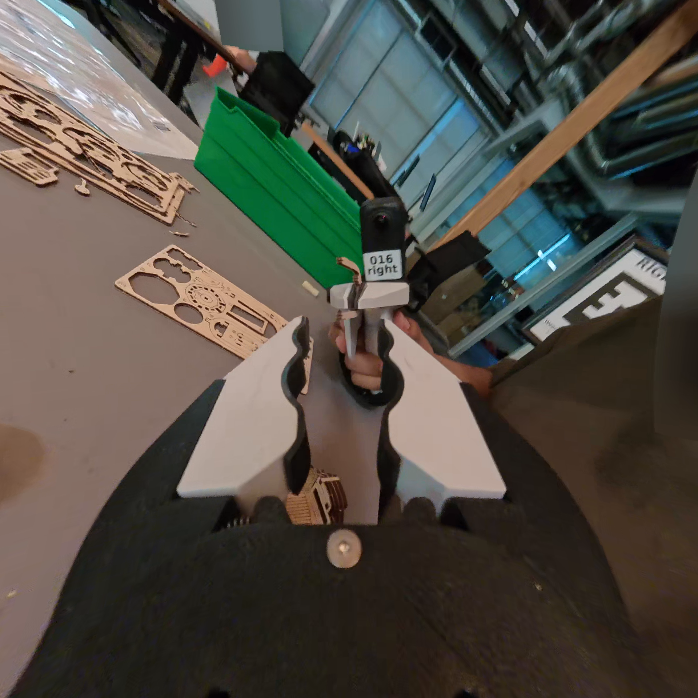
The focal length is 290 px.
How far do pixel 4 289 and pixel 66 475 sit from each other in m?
0.109

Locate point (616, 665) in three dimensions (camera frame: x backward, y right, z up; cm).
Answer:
(-4.1, 3.7, -4.4)

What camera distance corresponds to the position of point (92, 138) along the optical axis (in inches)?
11.33

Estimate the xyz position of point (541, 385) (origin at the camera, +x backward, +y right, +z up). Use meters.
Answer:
(-0.318, 0.209, -0.039)

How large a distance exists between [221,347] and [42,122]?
24.9 cm

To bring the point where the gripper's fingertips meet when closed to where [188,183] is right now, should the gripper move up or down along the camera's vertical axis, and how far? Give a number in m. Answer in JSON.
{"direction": "up", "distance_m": 0.193}

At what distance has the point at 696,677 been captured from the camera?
0.145 m

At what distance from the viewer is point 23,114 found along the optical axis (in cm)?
24.1

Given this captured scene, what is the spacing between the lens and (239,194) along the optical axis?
420 mm

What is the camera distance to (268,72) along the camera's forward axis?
240.9cm

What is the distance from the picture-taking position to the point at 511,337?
4.410 metres

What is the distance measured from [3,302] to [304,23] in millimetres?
6214

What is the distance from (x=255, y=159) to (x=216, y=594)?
1.518 ft

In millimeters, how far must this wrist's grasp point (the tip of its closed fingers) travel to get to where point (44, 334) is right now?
162

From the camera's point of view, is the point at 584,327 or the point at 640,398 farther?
the point at 584,327

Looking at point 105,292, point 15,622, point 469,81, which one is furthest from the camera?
point 469,81

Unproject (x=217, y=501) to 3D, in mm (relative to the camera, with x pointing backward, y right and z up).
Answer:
(-61, -27, -32)

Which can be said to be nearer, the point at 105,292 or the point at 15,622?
the point at 15,622

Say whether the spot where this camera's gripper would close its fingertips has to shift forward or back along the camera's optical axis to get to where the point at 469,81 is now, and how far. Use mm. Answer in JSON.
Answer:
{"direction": "forward", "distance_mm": 4564}

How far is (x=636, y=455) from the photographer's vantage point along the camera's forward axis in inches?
8.54

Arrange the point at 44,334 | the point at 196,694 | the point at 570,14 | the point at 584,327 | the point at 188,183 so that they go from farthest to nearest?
the point at 570,14 > the point at 188,183 > the point at 584,327 > the point at 44,334 > the point at 196,694

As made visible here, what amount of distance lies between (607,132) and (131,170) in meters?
4.333

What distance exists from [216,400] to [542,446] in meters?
0.291

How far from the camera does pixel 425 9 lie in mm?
4467

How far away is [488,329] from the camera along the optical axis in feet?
12.288

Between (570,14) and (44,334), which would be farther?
(570,14)

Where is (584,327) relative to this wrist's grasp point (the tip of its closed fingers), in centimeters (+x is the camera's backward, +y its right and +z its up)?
(-19.0, 27.5, 1.1)
